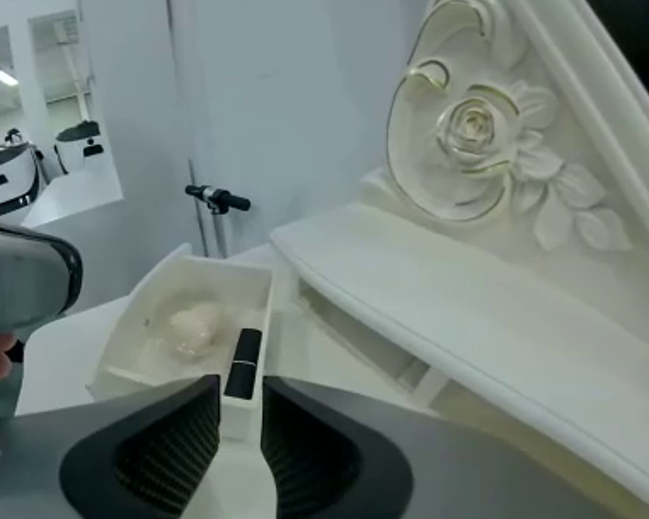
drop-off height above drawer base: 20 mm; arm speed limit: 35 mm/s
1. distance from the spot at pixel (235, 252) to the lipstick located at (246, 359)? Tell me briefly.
Going straight from the spot at pixel (235, 252) to the lipstick located at (246, 359) covers 54.4 cm.
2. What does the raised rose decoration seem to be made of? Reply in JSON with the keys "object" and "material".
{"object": "rose decoration", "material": "painted wood or resin"}
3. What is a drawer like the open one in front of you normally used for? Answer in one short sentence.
It is used for storing small items.
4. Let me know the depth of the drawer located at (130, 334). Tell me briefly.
The depth of the drawer located at (130, 334) is 15.5 cm.
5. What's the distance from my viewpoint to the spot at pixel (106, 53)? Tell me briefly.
Relative to the camera, the spot at pixel (106, 53) sits at a depth of 41.5 cm.
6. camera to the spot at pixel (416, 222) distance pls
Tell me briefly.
In camera coordinates, the spot at pixel (416, 222) has a depth of 25.7 cm.
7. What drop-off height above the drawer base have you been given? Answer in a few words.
20 mm
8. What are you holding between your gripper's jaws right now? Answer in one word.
Nothing
